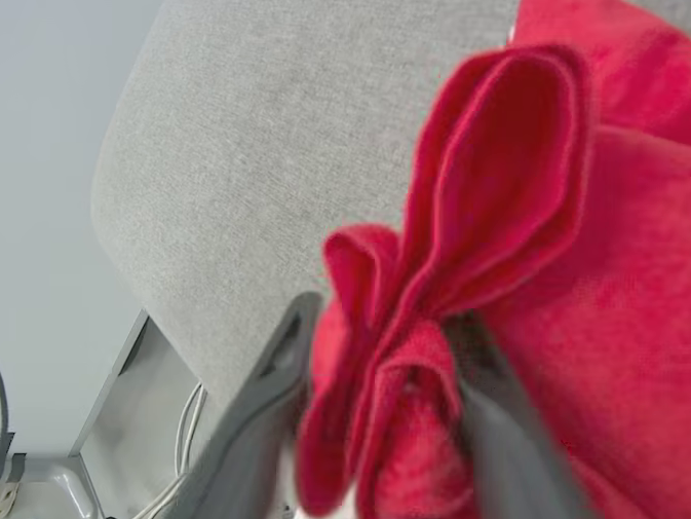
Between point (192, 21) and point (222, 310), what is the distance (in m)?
0.234

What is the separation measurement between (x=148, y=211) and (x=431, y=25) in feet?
0.756

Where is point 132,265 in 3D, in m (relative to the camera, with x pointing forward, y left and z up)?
(0.346, 0.143, -0.004)

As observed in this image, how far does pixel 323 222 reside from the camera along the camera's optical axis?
0.210 metres

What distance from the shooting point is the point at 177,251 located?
0.302 metres

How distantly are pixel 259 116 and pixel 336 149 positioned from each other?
0.071m

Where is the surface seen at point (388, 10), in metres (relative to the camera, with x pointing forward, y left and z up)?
(0.211, -0.018, 0.103)

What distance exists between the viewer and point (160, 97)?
1.227 feet

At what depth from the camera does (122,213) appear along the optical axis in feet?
1.239

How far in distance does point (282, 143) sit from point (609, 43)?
152 millimetres

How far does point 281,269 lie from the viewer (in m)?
0.225

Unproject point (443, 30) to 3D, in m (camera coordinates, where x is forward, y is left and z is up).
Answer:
(0.186, -0.036, 0.085)

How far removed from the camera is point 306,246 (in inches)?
8.49

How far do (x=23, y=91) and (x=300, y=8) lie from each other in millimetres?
518

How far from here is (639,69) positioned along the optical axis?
0.125 m

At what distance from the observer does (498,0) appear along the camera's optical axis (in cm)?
17.2

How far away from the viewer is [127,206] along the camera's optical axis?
1.230 feet
